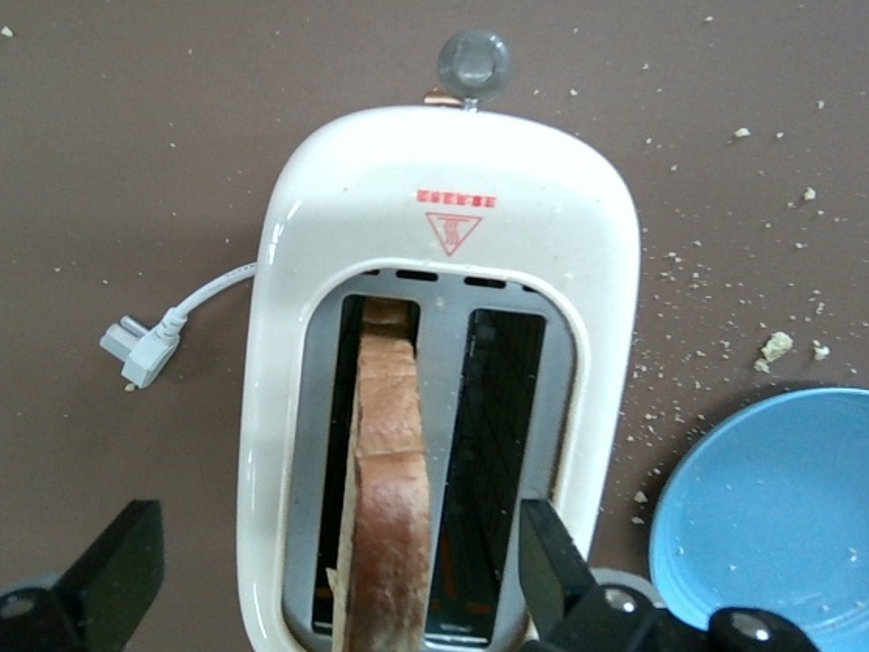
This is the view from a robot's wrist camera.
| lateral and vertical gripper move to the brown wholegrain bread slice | 0.010 metres to the right / 0.002 metres down |
